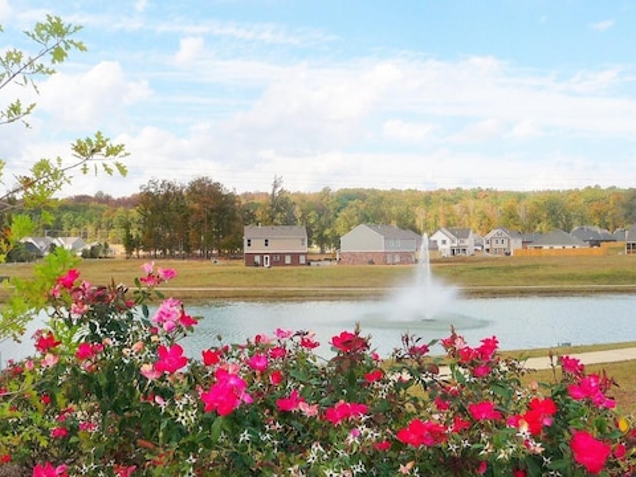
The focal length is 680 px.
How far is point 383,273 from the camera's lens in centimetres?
3628

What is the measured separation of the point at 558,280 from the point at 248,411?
115 feet

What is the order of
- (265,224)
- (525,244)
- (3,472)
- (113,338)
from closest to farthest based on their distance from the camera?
1. (113,338)
2. (3,472)
3. (265,224)
4. (525,244)

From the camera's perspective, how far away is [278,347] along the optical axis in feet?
11.6

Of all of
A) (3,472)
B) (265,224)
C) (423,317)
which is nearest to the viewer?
(3,472)

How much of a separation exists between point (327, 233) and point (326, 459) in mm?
41980

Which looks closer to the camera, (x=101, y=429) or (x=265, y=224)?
(x=101, y=429)

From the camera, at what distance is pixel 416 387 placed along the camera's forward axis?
704cm

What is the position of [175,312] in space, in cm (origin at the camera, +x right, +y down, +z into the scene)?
(-62, 32, 299)

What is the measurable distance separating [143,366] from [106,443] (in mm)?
641

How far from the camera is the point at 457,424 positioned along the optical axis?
2.61m

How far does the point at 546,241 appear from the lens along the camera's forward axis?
52.7 m

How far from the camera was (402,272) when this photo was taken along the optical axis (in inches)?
1468

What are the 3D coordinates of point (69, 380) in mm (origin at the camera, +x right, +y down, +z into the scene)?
(-1119, 642, 3084)

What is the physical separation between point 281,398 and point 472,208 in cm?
5339

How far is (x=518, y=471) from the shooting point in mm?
2508

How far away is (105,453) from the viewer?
125 inches

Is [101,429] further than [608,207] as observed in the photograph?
No

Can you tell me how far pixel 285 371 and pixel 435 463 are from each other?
0.96 m

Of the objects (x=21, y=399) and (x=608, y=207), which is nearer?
(x=21, y=399)

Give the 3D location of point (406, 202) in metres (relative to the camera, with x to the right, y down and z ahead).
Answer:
(6.54, -2.70, 50.81)

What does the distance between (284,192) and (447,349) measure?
4354cm

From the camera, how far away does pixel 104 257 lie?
36.8m
